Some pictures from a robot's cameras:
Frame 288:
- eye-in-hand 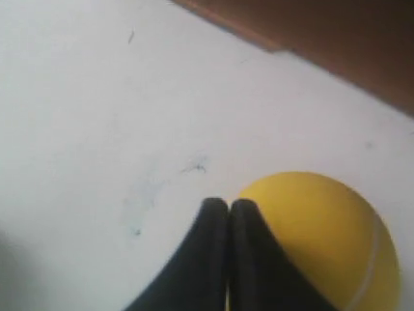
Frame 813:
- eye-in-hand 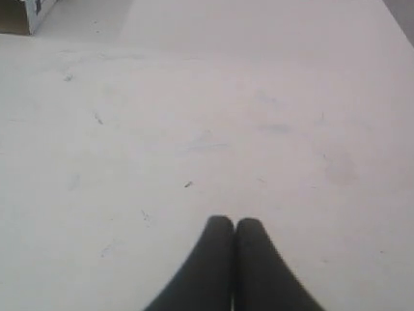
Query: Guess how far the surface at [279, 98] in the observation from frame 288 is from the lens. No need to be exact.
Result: Roughly 21 cm.
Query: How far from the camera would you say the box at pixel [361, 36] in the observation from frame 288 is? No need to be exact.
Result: Roughly 22 cm.
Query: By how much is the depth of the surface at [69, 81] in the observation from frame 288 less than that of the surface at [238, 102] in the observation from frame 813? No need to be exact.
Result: 25 cm.
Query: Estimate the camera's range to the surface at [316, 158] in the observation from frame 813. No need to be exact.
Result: Roughly 41 cm.
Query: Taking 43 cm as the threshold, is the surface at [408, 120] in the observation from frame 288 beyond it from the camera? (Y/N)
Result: N.
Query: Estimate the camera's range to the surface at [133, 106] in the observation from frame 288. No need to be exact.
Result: Roughly 21 cm.
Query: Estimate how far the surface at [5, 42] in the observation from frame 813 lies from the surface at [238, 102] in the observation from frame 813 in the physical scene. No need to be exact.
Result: Roughly 25 cm.
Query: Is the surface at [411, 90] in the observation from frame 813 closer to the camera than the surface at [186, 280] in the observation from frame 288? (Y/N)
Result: N.
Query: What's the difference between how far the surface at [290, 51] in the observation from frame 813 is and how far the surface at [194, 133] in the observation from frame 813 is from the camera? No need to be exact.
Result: Roughly 14 cm.
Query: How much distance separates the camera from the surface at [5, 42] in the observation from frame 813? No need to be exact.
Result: Roughly 50 cm.
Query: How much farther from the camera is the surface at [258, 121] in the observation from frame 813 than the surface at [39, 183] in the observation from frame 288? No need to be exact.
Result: 24 cm.
